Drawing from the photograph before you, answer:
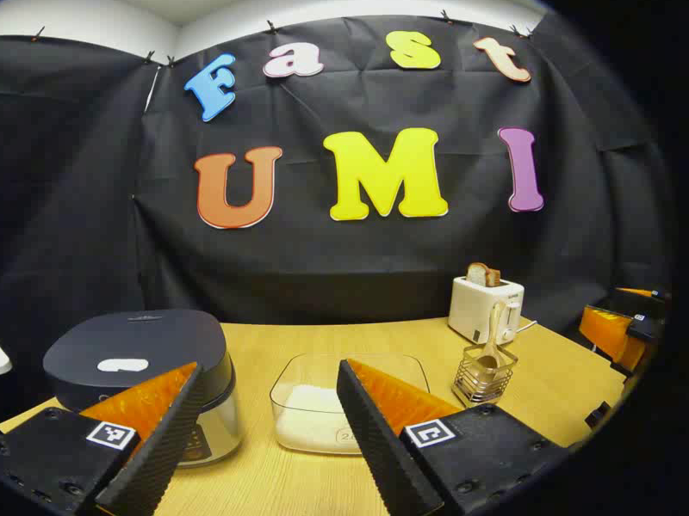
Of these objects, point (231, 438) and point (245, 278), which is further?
point (245, 278)

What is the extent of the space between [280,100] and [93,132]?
0.70 metres

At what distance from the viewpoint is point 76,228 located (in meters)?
0.56

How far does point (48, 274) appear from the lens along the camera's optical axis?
0.47 meters

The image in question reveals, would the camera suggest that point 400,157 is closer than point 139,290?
Yes

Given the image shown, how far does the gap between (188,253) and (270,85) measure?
28.22 inches

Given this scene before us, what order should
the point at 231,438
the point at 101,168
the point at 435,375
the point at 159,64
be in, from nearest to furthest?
the point at 231,438 → the point at 435,375 → the point at 101,168 → the point at 159,64

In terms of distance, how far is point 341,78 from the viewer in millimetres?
687

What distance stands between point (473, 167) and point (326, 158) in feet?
1.37

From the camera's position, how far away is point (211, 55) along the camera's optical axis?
739mm

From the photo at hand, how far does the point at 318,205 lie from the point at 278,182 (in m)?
0.15

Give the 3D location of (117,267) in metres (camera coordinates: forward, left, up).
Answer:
(0.715, 0.788, -0.044)

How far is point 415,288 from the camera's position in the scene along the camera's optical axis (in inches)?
30.21

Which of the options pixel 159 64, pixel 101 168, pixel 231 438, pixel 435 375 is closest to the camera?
pixel 231 438

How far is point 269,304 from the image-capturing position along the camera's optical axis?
0.80 m

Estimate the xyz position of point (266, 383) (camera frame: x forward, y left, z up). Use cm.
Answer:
(44.2, 13.1, -26.8)

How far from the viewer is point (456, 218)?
27.46 inches

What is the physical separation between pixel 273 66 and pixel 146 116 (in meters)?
0.57

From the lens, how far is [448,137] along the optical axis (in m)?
0.66

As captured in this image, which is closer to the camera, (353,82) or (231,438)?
(231,438)

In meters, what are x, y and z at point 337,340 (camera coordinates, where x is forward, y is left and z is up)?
(0.676, 0.011, -0.239)

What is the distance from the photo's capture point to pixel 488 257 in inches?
27.96

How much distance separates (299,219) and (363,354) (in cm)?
44.6
